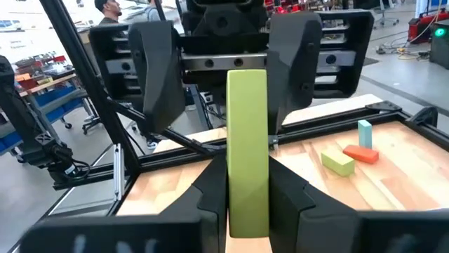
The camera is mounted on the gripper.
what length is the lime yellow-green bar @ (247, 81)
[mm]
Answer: That's around 62 millimetres.
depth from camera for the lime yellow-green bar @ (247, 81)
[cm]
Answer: Around 8.5 centimetres.
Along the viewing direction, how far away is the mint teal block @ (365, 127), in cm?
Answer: Estimated at 47.6 centimetres.
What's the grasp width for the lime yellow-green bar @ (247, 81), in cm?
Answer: About 1.5 centimetres, judging by the image.
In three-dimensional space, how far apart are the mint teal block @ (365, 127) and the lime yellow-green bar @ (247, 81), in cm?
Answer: Roughly 48.8 centimetres.
